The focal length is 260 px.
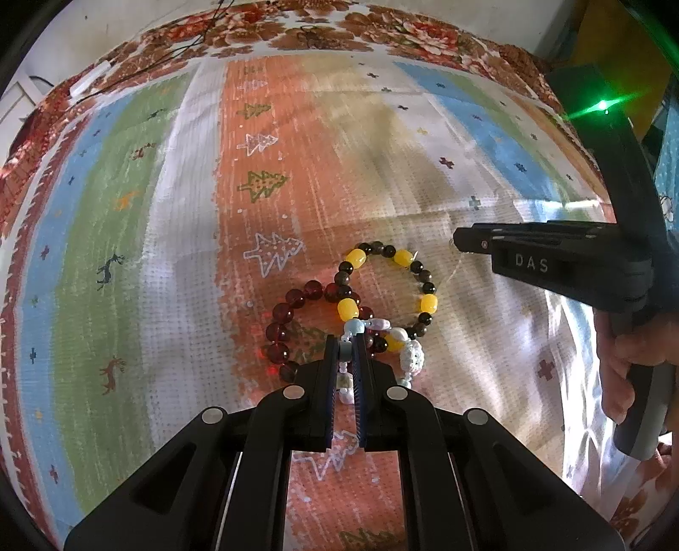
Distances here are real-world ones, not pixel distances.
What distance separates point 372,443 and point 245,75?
45.1cm

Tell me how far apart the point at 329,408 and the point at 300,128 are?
26.5cm

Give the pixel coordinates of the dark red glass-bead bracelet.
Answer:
[284,334]

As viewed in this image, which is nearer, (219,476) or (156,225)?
(219,476)

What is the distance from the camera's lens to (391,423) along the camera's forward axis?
0.220 feet

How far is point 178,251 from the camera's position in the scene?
0.549 feet

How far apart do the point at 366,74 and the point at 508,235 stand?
0.383 metres

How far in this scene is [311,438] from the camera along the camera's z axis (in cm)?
6.2

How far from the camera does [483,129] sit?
12.11 inches

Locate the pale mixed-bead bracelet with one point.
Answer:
(388, 336)

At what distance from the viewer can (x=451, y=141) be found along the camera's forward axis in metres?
0.271

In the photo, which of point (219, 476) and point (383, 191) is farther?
point (383, 191)

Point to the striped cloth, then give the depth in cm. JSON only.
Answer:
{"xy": [178, 263], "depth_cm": 16.3}

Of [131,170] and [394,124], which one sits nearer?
[131,170]

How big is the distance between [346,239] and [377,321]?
0.070 m

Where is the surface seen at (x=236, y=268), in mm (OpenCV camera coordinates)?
(-75, -8, 171)

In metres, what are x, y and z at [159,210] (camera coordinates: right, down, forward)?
(-0.159, -0.060, 0.179)

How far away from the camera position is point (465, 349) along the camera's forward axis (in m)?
0.170

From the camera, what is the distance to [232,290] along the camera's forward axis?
164 mm

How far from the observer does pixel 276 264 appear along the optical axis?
177 mm
